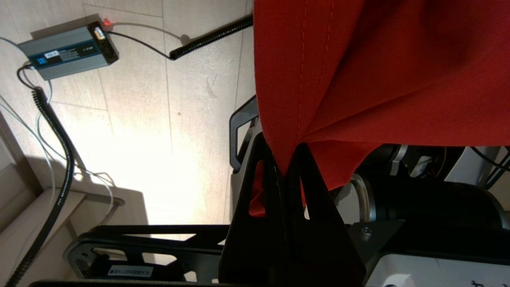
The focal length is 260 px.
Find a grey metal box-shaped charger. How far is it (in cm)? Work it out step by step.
Pixel: (67, 51)
Opposite edges: (62, 33), (73, 73)
Size in the image = sqrt((73 - 62)^2 + (73 - 33)^2) = 41 px
Actual size: about 11.7 cm
Distance = focal length * actual size / size in the image = 260 * 11.7 / 41 = 74.2 cm
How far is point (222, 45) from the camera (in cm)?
68.7
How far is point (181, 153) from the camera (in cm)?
94.1
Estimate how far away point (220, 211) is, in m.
1.138
